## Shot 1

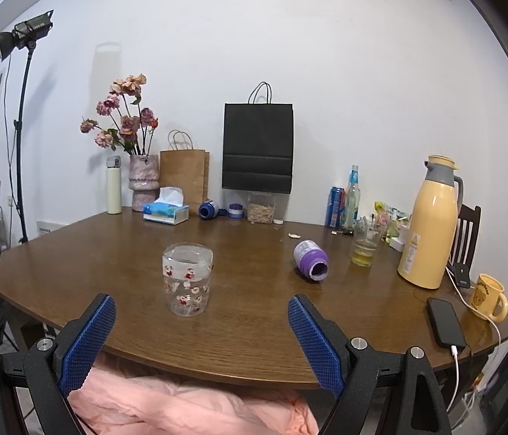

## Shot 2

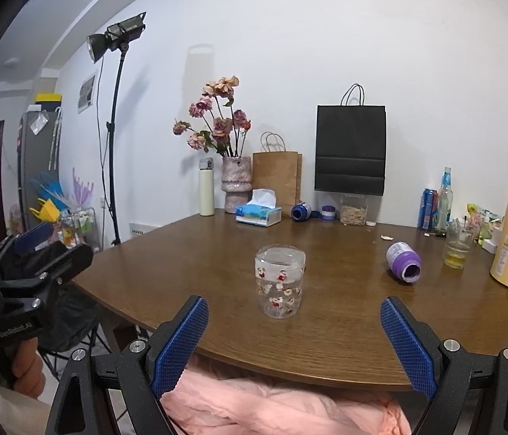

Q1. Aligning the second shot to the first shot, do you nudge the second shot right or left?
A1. left

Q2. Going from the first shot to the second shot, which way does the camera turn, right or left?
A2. left

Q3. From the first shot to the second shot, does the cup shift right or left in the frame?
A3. right

